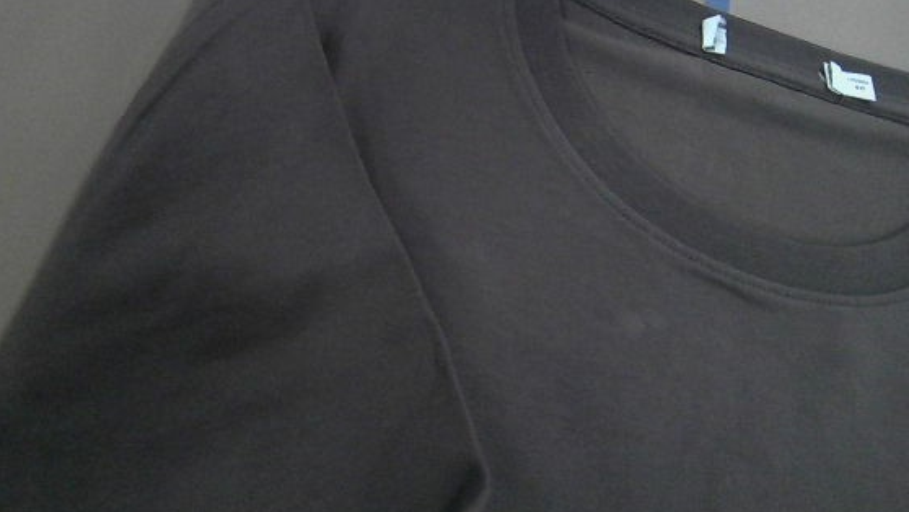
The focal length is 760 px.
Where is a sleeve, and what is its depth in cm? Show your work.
Position in the image: (215, 388)
Edge pixels: (53, 243), (467, 503)
Size in pixels = sqrt((467 - 53)^2 + (503 - 243)^2) = 489 px
Actual size ≈ 13.2 cm
Distance from the camera = focal length * actual size / size in pixels = 760 * 13.2 / 489 = 20.5 cm
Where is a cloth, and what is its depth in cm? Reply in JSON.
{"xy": [443, 258], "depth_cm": 22.7}
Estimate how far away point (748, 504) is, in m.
0.21
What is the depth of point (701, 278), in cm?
24.0
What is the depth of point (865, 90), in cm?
28.1
